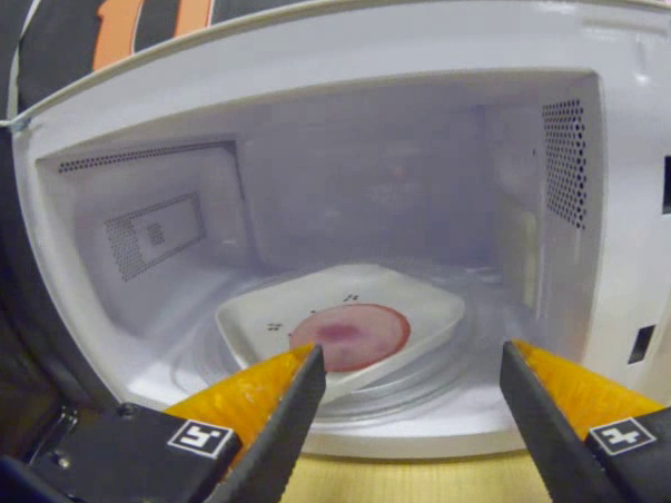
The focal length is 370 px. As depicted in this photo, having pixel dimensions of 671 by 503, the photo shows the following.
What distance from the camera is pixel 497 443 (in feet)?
0.48

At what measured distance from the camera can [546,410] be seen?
81mm

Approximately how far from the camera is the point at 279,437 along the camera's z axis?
0.09 metres

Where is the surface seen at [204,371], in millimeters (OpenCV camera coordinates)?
(-93, 94, 222)

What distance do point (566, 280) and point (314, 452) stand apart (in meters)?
0.17

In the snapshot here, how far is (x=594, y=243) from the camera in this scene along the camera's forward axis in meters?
0.10

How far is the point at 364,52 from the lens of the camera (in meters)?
0.09

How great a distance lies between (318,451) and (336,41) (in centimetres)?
22.0

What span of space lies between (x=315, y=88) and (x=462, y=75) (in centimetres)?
4.5

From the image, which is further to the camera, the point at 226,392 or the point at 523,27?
the point at 226,392

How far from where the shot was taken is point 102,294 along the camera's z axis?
0.652 feet

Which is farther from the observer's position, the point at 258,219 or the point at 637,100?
the point at 258,219

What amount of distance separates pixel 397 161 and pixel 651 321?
322 mm

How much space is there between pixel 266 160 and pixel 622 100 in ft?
1.26

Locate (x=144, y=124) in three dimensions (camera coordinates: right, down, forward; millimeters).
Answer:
(-79, -53, 119)

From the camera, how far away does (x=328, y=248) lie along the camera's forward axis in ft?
1.47

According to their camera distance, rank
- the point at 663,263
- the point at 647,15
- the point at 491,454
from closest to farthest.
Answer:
the point at 647,15
the point at 663,263
the point at 491,454

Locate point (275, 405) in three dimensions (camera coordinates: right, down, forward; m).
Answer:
(-0.021, 0.056, 0.104)

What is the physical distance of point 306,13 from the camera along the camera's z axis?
0.09 meters

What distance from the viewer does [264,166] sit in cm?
41.4

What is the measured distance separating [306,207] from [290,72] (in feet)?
1.09

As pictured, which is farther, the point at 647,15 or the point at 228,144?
the point at 228,144

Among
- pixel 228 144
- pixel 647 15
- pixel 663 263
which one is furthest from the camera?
pixel 228 144
